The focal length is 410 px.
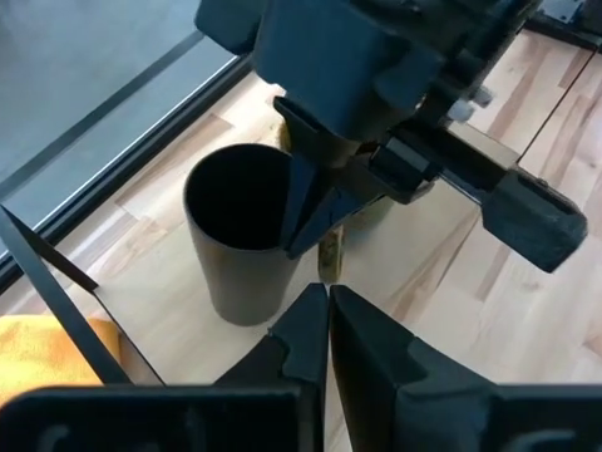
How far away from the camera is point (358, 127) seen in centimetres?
12.7

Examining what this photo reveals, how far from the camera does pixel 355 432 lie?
79 mm

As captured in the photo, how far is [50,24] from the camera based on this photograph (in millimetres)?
2139

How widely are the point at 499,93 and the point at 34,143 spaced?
72.49 inches

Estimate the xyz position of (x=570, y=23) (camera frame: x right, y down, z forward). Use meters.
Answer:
(0.385, -0.290, 0.588)

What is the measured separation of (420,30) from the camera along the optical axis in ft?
0.351

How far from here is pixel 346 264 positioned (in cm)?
37.4

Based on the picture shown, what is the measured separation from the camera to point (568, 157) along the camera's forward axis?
0.493 metres

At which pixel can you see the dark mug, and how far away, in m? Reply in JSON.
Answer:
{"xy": [243, 252], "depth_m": 0.208}

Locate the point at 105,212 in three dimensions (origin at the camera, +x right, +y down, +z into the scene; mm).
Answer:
(-224, -15, 460)

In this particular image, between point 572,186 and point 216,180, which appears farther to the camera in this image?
point 572,186

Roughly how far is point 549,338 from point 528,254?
0.978 feet

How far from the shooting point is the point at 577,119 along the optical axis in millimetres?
524

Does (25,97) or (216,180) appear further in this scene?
(25,97)

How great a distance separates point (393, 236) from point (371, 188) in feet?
0.708

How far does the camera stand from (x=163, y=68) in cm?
197.8

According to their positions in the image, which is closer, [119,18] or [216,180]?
[216,180]

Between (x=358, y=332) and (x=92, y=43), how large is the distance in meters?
2.469
